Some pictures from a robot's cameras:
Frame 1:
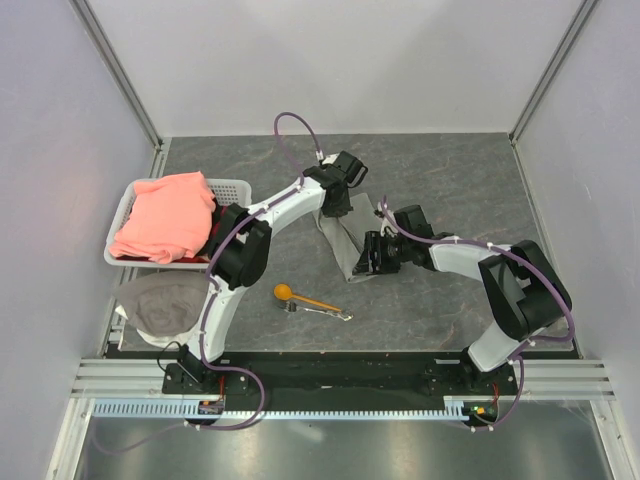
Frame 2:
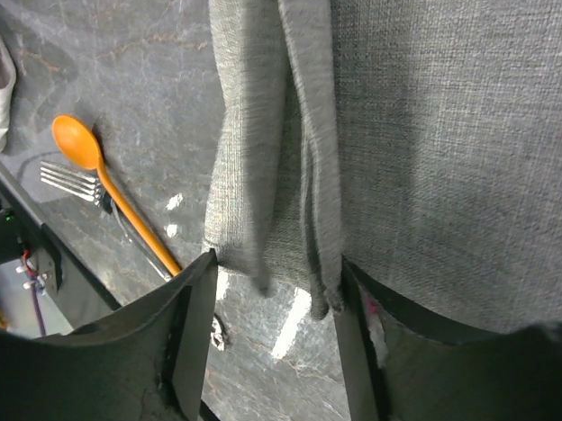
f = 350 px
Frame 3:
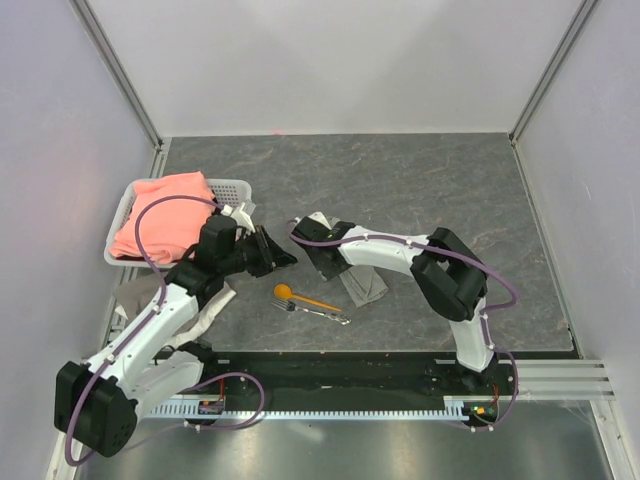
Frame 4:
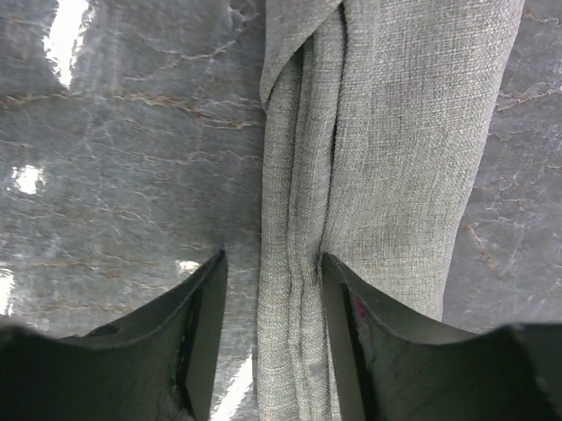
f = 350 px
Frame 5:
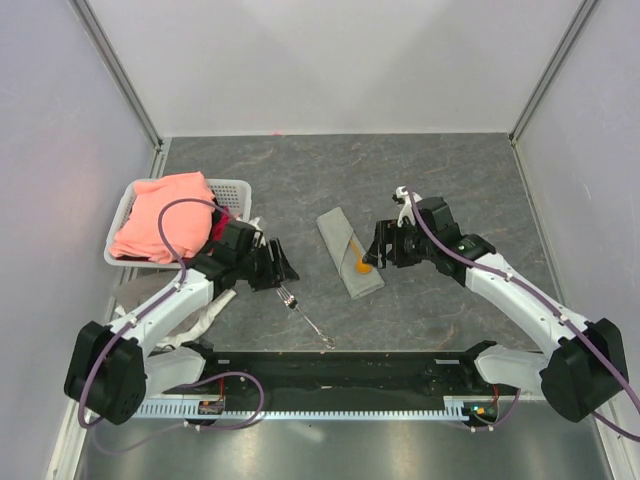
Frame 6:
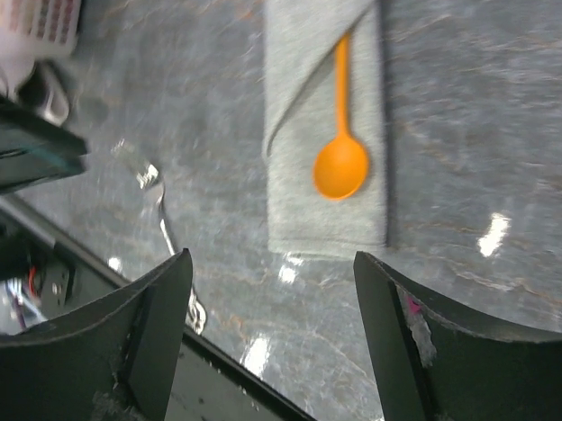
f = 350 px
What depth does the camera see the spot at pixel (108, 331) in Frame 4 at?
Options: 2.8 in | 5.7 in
2.8 in

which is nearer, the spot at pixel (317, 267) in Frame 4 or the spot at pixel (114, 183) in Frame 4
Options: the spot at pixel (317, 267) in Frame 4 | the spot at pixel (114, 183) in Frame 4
the spot at pixel (114, 183) in Frame 4

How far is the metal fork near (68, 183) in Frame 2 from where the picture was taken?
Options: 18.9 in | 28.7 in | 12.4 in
12.4 in

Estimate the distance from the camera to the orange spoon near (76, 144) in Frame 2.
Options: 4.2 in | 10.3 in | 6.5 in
10.3 in

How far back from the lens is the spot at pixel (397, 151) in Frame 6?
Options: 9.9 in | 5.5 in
9.9 in

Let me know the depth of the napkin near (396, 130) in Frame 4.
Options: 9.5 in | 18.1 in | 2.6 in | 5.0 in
5.0 in

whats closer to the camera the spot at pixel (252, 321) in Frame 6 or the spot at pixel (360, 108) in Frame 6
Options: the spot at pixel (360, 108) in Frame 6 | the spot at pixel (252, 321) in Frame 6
the spot at pixel (360, 108) in Frame 6

